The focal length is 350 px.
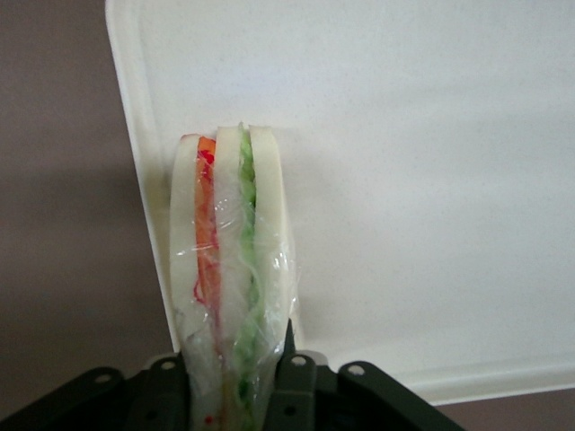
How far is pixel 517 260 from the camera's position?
21.2 centimetres

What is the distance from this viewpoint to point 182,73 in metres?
0.172

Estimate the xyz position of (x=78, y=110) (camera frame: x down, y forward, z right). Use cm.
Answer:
(-5.5, 17.5, -10.7)

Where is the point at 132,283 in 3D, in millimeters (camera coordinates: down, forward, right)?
(37, 201, -91)

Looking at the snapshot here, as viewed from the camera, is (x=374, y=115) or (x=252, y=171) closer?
(x=252, y=171)

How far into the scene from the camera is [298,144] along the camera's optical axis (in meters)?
0.185

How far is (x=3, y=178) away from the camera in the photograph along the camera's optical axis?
0.181m

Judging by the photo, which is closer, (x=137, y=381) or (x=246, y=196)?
(x=137, y=381)

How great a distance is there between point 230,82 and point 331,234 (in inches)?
3.85

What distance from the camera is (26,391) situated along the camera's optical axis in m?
0.215

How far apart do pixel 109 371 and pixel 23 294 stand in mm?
123

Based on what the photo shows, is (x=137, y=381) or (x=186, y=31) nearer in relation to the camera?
(x=137, y=381)

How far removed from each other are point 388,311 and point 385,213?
63mm

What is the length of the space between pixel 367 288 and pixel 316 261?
0.036 metres

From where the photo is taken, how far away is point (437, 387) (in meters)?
0.232

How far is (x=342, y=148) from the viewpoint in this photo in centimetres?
18.7

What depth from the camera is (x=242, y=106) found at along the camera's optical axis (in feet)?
0.585

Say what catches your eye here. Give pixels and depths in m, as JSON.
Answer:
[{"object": "wrapped sandwich", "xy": [230, 268], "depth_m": 0.128}]
